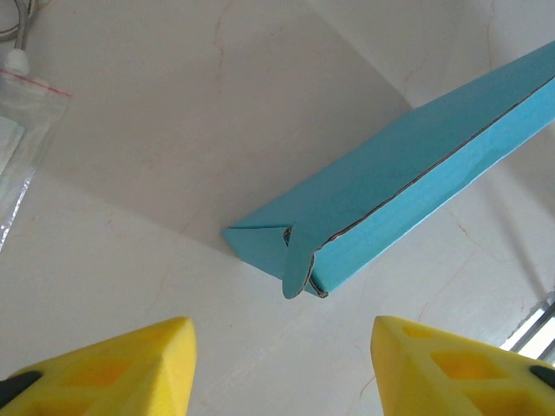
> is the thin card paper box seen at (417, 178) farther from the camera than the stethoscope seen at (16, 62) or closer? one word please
Closer
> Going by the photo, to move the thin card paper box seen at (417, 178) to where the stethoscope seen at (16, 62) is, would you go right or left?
Left
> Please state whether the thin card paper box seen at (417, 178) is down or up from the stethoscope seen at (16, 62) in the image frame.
Down
